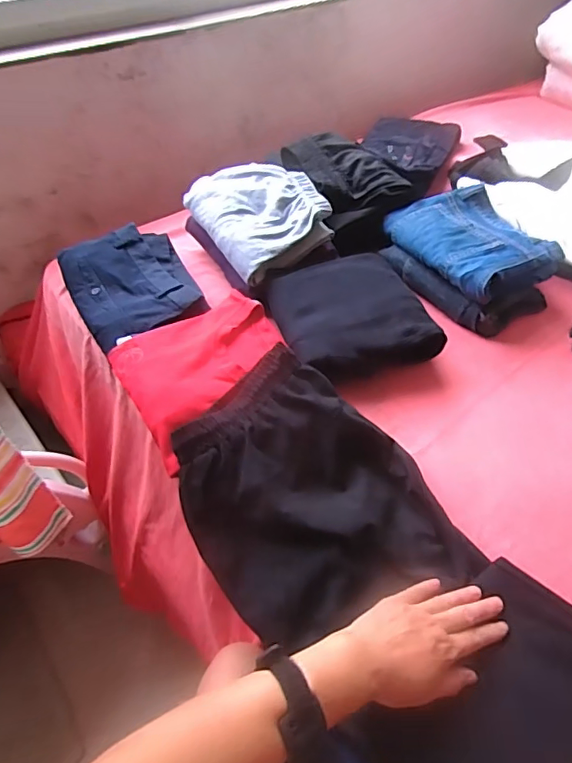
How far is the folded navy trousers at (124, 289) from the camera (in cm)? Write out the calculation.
Edges: (75, 306), (181, 260)
Physical size ≈ 18.3 cm
Size in the image = √((181 − 75)² + (306 − 260)²) = 116 px
Focal length ≈ 510 px
Distance from the camera = focal length × physical size / size in the image = 510 × 18.3 / 116 = 80.5 cm
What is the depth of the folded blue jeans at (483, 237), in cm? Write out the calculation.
Edges: (384, 221), (563, 258)
Physical size ≈ 29.8 cm
Size in the image = √((563 − 384)² + (258 − 221)²) = 183 px
Distance from the camera = focal length × physical size / size in the image = 510 × 29.8 / 183 = 83.0 cm
